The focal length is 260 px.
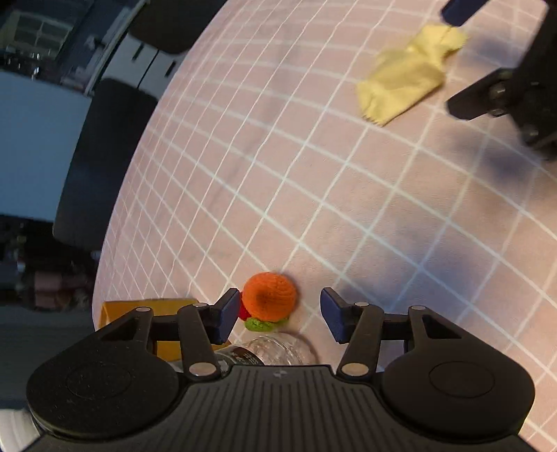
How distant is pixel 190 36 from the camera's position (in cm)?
41.2

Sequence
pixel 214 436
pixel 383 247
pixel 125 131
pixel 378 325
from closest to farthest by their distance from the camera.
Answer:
pixel 214 436, pixel 378 325, pixel 383 247, pixel 125 131

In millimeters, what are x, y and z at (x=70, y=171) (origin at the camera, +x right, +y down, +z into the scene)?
(-449, -131, 412)

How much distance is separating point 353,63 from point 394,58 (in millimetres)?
43

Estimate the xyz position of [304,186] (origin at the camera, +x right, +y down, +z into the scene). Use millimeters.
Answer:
(20, -39, 216)

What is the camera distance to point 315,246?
20.3 centimetres

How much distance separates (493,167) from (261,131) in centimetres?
21.3

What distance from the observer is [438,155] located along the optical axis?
0.505 ft

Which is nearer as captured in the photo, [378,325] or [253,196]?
[378,325]

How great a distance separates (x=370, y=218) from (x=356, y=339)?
0.12 m

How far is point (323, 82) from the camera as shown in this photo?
0.21 meters

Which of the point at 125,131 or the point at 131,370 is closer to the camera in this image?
the point at 131,370

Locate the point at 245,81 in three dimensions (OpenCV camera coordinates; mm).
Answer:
(-42, -184, 278)

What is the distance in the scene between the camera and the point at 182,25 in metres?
0.39

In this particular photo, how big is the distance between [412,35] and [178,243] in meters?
0.35

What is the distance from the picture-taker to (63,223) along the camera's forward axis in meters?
0.44

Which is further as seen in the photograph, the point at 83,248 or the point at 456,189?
the point at 83,248

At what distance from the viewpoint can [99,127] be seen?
405 mm

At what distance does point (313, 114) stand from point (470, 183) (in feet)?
0.48

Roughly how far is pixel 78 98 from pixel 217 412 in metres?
1.77

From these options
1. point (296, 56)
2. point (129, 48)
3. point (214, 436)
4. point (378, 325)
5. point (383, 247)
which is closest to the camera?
point (214, 436)

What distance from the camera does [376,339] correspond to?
7.4cm

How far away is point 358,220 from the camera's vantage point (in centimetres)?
18.5
